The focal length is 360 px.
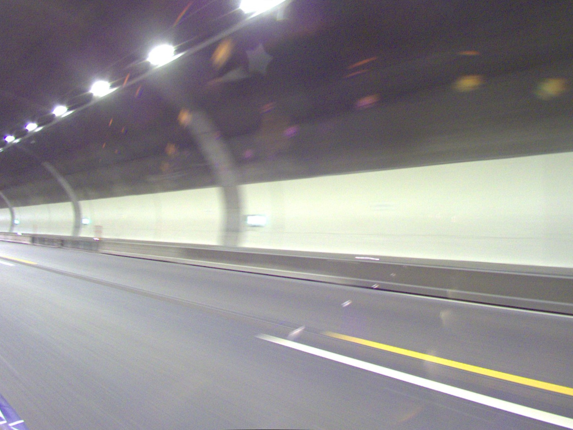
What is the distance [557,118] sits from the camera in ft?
31.1

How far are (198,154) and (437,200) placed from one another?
11.4 metres

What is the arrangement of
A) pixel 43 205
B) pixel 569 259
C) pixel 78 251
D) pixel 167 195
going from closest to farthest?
pixel 569 259 < pixel 78 251 < pixel 167 195 < pixel 43 205

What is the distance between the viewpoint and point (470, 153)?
11.0 metres

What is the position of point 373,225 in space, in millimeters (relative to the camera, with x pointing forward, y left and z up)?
(13206, -3161, -363)

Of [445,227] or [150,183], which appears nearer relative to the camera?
[445,227]

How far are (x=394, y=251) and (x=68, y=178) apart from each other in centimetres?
2710

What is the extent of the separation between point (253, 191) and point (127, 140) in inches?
344

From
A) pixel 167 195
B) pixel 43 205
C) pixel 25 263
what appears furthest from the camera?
pixel 43 205

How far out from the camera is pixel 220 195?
725 inches

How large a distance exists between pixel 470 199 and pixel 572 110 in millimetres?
3247

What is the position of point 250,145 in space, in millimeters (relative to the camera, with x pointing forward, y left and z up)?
(15628, 1604, 2975)

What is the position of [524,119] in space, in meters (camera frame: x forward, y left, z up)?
(9.84, -6.34, 2.48)

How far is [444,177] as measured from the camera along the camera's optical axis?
38.0ft

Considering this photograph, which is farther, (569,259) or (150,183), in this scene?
(150,183)

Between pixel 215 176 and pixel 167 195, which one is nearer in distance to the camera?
pixel 215 176

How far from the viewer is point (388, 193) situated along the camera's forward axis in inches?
504

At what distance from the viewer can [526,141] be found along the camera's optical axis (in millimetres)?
10068

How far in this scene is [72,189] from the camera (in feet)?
95.9

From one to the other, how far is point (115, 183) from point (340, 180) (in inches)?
690

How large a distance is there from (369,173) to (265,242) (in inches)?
227

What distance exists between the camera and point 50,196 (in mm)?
33069

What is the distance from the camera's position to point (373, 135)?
12.4m
